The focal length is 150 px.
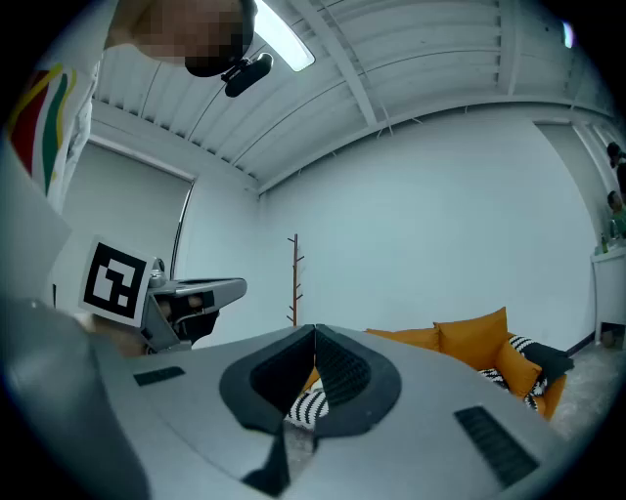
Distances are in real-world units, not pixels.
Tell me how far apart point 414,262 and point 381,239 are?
326 millimetres

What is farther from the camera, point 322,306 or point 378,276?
point 322,306

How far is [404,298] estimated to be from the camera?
40.28 inches

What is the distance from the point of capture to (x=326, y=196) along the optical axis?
63.98 inches

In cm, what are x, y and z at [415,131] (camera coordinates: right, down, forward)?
(108.0, -127.7, 114.7)

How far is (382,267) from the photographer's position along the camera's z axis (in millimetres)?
1165

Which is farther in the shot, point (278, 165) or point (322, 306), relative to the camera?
point (278, 165)

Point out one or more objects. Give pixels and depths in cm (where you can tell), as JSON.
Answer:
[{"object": "sofa", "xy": [469, 337]}, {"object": "thin wooden coat stand", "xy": [294, 278], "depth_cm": 144.3}]

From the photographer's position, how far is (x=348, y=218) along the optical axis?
1422mm

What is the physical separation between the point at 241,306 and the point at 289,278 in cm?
74.2

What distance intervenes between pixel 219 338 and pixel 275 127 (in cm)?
251.5

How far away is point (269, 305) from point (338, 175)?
179.8 cm

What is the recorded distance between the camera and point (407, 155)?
1.179 meters

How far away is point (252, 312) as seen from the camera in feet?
5.922

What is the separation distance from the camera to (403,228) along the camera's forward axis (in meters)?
1.126

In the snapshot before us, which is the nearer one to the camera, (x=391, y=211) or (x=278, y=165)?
(x=391, y=211)

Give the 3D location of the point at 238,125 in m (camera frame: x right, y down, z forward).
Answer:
(-0.873, -1.423, 1.278)

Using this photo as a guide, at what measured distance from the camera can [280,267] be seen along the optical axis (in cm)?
178.8
